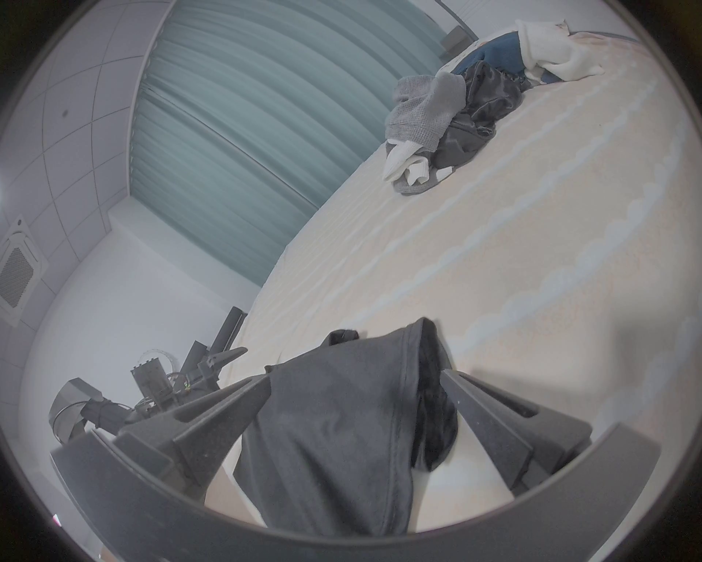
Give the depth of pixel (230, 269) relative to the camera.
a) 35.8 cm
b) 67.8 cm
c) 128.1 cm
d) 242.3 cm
d)
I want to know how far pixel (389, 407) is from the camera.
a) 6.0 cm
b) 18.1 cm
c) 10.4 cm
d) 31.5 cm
c)
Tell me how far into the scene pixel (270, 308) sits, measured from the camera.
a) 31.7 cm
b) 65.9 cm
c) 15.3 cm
b)
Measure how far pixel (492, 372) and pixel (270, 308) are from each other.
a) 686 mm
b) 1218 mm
a)
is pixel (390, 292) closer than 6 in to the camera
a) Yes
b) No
b)
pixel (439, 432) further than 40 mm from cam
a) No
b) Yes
b)
